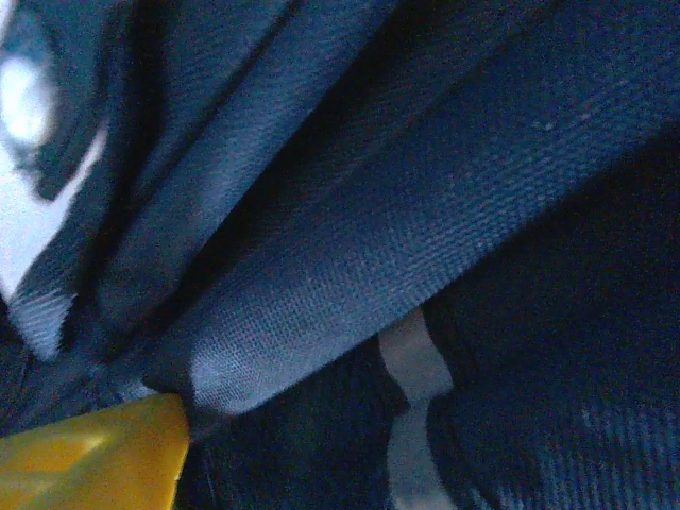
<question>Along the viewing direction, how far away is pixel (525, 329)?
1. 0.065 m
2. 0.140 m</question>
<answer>1</answer>
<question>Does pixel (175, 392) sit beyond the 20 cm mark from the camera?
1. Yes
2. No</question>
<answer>2</answer>
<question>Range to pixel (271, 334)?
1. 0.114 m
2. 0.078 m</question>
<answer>2</answer>
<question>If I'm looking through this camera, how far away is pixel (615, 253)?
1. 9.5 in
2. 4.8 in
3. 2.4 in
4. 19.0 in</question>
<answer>3</answer>
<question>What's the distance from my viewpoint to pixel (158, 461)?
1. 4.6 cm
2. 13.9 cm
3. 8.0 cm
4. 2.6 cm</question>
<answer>3</answer>
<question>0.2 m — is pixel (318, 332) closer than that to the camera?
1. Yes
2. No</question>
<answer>1</answer>
